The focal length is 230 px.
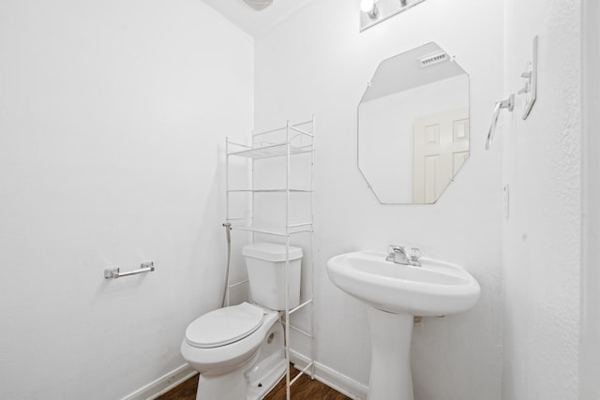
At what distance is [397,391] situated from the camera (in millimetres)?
1009

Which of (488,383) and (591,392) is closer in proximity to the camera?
(591,392)

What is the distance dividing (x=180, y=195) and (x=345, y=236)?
1.05 m

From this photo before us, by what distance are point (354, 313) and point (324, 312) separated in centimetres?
22

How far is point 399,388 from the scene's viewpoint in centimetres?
101

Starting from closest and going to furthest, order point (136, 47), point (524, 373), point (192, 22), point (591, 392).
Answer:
point (591, 392) < point (524, 373) < point (136, 47) < point (192, 22)

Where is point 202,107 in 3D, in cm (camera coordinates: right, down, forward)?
(-66, -62, 158)

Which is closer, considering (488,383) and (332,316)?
(488,383)

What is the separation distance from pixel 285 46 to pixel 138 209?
57.4 inches

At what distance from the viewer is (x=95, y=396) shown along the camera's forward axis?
1133mm

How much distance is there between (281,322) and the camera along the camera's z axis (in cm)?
164

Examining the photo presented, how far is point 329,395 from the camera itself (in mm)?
1337

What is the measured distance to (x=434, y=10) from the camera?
112 centimetres

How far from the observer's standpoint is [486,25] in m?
1.01

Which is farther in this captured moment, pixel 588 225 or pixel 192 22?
pixel 192 22

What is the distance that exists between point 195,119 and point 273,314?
1.34m

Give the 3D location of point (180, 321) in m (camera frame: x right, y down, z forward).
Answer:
(-0.75, 0.76, 1.46)

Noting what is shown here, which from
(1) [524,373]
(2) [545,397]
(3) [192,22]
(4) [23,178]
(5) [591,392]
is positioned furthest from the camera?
(3) [192,22]

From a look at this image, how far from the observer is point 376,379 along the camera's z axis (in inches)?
41.3

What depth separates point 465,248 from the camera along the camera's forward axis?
104cm

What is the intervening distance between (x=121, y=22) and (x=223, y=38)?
0.65 m

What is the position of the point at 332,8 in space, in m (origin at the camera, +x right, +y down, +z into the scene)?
(0.20, -1.19, 1.45)

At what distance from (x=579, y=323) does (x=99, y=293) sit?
1624mm
